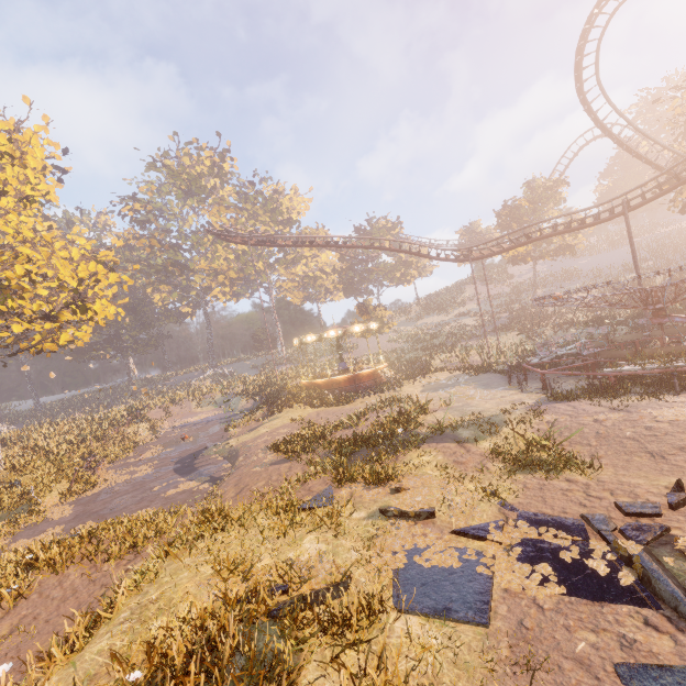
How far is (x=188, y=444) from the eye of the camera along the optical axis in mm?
22494

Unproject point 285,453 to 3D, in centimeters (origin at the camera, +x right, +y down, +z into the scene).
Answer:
(-229, 438, 1394)

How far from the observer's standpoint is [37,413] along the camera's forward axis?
5462cm

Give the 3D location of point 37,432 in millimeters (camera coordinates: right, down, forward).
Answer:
(-27107, 7958, 31134)

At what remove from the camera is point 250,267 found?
6033cm

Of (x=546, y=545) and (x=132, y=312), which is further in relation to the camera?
(x=132, y=312)

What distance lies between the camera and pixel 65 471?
17.9 meters

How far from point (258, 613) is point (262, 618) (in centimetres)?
10

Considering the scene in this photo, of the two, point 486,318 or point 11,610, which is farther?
point 486,318

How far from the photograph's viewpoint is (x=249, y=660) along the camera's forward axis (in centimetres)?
451

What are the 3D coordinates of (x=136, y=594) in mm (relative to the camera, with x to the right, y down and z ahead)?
(-3448, 4200, 5858)

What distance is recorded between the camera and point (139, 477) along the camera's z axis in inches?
665

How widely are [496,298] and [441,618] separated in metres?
60.9

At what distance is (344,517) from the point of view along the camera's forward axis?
7.85 m

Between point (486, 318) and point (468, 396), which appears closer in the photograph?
point (468, 396)

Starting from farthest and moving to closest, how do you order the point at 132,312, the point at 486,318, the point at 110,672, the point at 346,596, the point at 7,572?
the point at 132,312
the point at 486,318
the point at 7,572
the point at 346,596
the point at 110,672

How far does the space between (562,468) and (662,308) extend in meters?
12.8

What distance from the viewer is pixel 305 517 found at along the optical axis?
8.05 metres

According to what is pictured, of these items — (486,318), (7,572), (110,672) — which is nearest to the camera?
(110,672)

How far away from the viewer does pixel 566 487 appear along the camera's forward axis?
771cm

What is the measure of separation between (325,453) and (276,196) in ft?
189

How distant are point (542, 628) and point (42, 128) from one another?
27.2 m

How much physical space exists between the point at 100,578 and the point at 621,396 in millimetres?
15963
